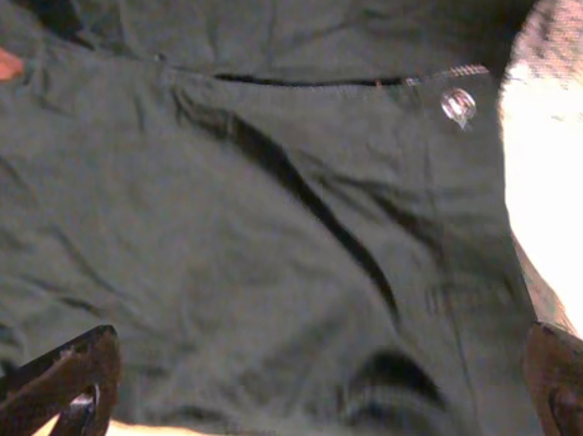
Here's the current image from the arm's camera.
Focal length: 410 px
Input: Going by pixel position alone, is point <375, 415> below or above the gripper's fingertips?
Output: Point <375, 415> appears below the gripper's fingertips in the frame.
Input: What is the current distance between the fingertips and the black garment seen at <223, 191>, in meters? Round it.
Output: Distance from the claw tips to the black garment seen at <223, 191> is estimated at 0.21 meters.
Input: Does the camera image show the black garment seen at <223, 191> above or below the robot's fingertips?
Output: The black garment seen at <223, 191> appears above the robot's fingertips in the camera image.
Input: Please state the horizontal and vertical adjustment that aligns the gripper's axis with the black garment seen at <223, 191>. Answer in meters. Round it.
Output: To center the black garment seen at <223, 191> on the tool axis, the gripper moves 0.07 meters to the left and 0.04 meters down.
